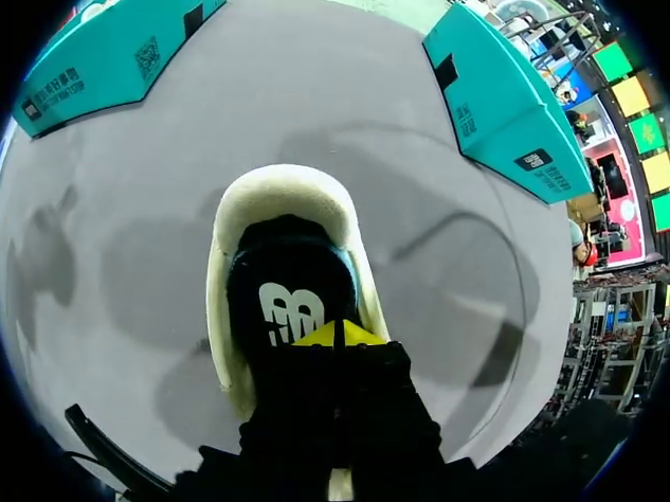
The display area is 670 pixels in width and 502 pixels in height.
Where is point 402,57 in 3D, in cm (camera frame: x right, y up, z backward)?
(10.7, 30.7, -24.7)

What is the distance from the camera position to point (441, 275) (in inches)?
8.40

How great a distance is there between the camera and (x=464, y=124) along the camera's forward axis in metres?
0.230

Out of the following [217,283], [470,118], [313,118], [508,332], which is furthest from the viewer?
[508,332]

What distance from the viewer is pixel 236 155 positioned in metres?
0.166

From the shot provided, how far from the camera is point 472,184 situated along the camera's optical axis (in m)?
0.246

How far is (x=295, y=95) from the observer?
18.8cm

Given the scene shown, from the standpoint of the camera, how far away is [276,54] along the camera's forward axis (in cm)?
18.6

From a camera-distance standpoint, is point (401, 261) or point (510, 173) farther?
point (510, 173)

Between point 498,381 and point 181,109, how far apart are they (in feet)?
1.787

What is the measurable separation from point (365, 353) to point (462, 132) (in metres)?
0.301

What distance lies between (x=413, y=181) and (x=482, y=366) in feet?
0.853

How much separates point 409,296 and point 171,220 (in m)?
0.218

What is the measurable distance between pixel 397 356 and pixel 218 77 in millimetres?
285

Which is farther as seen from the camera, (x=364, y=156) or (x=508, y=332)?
(x=508, y=332)

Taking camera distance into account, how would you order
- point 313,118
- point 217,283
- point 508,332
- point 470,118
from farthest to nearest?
point 508,332 → point 470,118 → point 313,118 → point 217,283

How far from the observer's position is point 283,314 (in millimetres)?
96

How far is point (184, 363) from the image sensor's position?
13.6 cm

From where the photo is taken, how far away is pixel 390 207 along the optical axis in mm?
203

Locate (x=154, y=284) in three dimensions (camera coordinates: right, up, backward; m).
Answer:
(-0.146, -0.029, -0.136)

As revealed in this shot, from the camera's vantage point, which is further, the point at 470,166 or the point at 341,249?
the point at 470,166

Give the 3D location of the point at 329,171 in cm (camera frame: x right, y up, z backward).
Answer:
(-0.5, 7.0, -18.9)

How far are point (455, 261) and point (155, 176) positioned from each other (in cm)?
31.1
